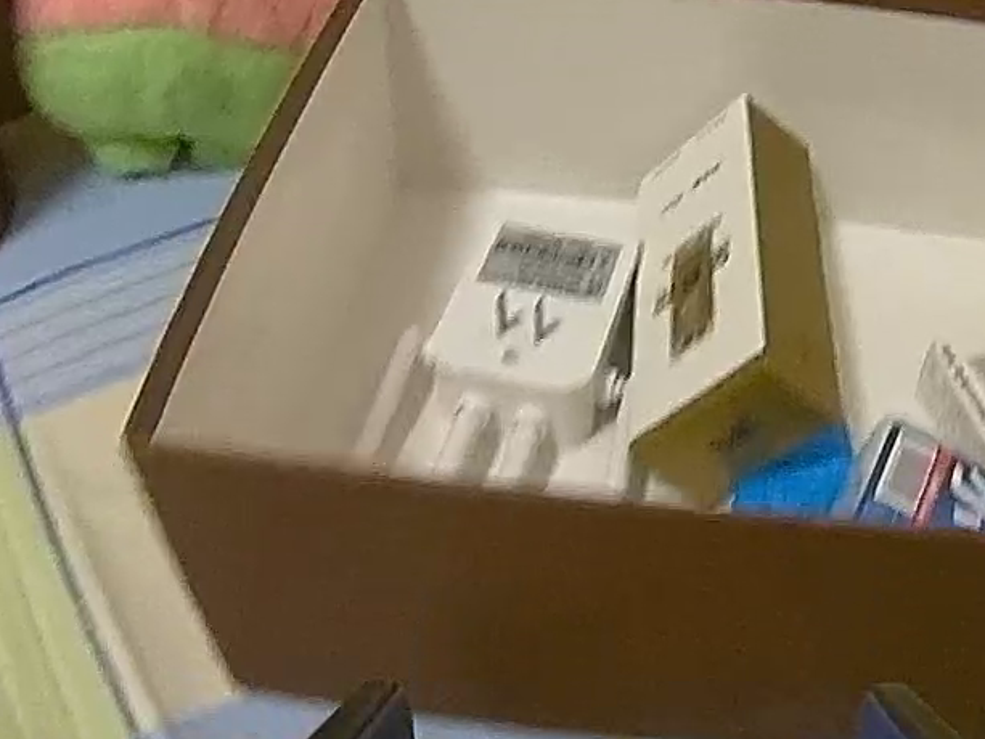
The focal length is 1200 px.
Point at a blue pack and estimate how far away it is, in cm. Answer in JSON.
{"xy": [942, 490], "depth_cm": 35.5}
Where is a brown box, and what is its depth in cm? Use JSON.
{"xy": [781, 633], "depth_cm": 28.3}
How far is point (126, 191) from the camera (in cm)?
49.5
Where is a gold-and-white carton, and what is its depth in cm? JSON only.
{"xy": [725, 294], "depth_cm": 37.8}
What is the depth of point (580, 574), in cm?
27.1
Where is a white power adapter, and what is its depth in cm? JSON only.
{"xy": [534, 312], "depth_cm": 40.5}
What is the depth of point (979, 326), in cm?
46.1
